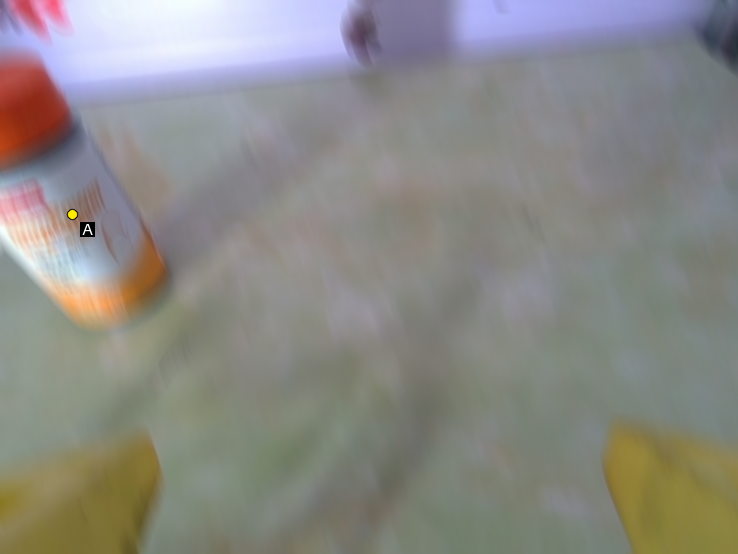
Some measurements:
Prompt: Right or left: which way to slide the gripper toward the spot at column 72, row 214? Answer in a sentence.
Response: Measured against the claw, the spot at column 72, row 214 lies left.

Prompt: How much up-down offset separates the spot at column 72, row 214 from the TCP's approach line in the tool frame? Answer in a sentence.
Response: Measured in the wrist cam image, the spot at column 72, row 214's vertical distance from the end effector's aim line is 2.0 cm up.

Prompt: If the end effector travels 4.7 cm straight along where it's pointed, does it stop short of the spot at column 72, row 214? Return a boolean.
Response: True

